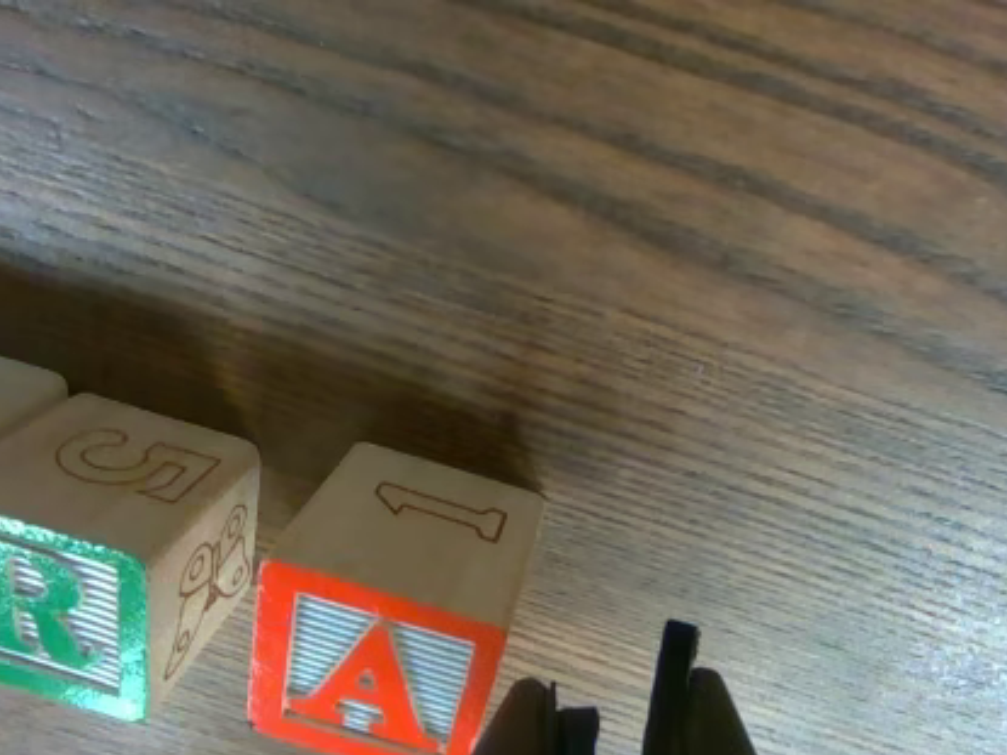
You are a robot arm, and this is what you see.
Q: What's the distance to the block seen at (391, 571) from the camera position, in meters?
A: It's 0.094m away.
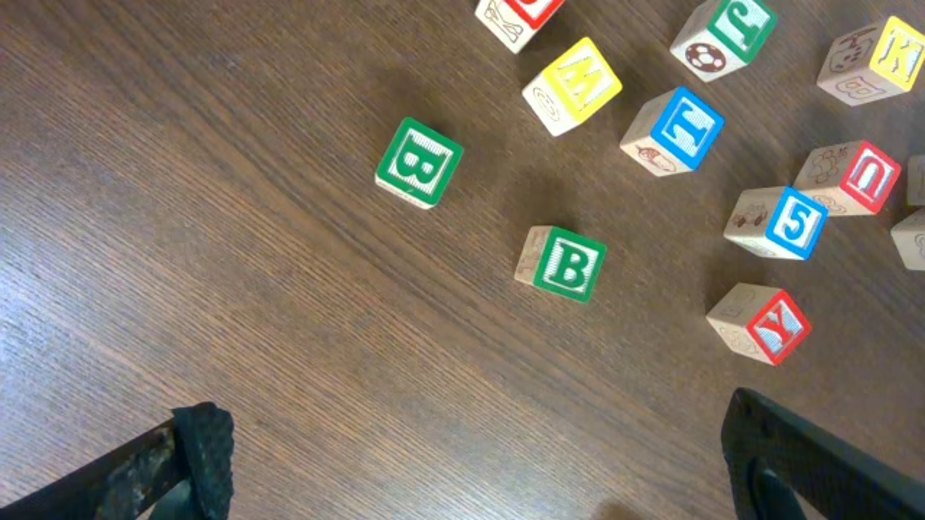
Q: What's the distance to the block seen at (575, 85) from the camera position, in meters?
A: It's 0.216m away.
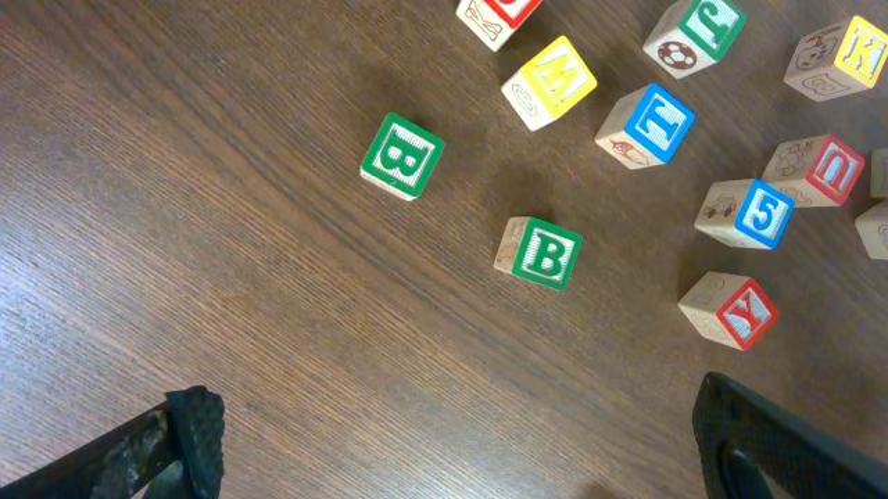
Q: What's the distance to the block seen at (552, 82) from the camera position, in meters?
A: It's 0.216m away.
